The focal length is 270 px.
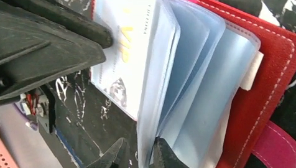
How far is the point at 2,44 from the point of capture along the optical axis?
175 millimetres

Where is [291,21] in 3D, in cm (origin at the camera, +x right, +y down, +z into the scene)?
(5.9, -2.6, 11.3)

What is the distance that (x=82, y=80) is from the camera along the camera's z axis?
0.273 metres

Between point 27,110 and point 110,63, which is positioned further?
point 27,110

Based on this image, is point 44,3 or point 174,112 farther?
point 44,3

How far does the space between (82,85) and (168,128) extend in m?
0.145

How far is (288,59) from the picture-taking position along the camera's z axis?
112 millimetres

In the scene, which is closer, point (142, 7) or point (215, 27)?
point (215, 27)

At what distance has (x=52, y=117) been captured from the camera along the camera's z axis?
37.6cm

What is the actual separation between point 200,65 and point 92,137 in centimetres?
19.2

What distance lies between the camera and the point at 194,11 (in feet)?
0.448

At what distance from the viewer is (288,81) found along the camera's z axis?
0.114 meters

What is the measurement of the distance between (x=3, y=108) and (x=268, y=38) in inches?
25.55

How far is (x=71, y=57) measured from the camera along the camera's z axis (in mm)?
179

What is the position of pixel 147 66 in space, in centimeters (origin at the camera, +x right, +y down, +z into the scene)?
(0.0, -1.0, 16.7)

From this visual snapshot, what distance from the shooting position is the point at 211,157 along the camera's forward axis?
147 millimetres

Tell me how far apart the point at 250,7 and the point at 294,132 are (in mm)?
61
